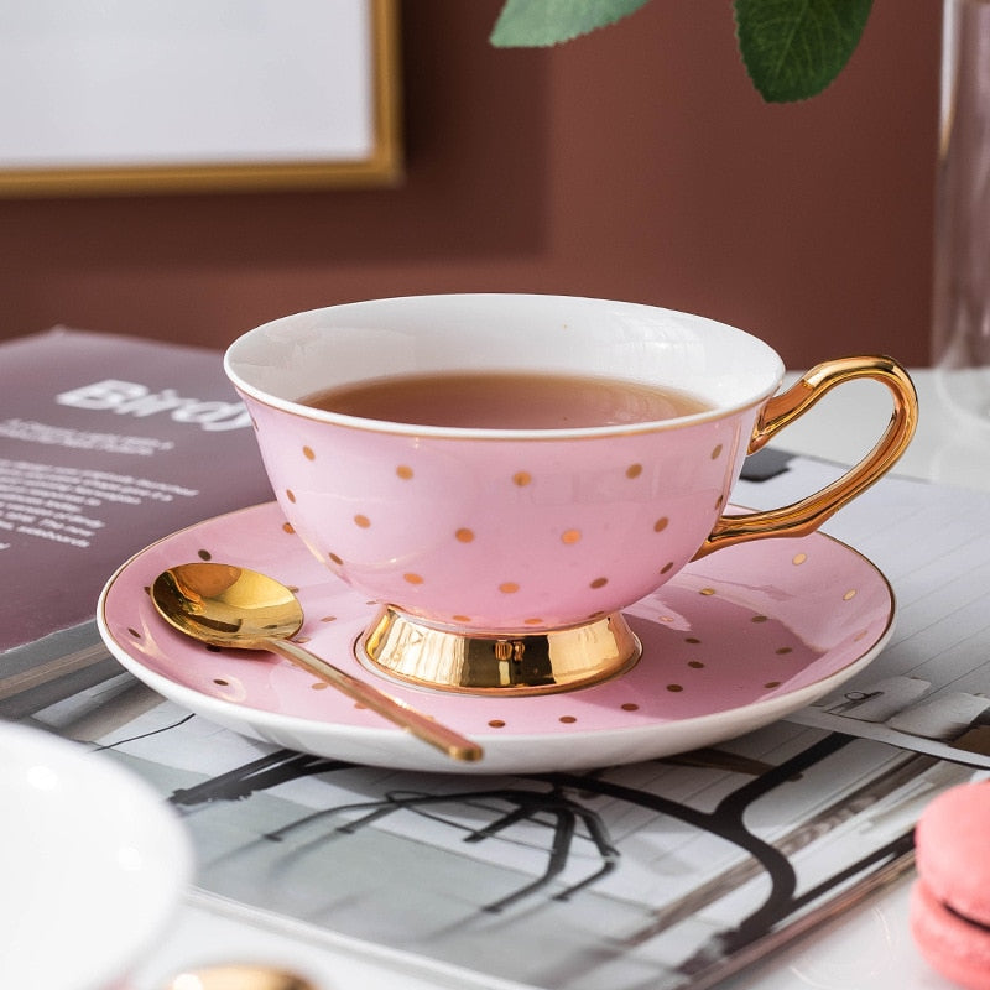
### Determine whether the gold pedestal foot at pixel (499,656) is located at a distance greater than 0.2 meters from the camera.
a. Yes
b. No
a

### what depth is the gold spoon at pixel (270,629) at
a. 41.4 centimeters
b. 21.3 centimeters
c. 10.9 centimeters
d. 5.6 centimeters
a

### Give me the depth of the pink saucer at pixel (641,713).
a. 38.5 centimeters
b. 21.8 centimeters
a

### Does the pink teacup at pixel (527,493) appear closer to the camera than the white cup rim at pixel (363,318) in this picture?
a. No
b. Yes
b

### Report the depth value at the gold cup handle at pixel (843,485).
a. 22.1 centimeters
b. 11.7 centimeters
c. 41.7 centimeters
c

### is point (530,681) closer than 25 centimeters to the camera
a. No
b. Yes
a

